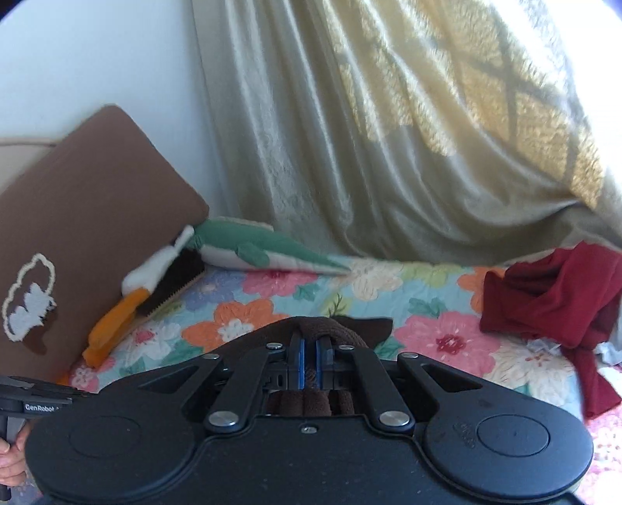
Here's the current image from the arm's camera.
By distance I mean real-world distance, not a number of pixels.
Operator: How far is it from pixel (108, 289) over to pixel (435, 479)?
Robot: Approx. 572 mm
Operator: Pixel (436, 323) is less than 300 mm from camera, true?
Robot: Nope
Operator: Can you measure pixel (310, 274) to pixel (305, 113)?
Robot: Approx. 485 mm
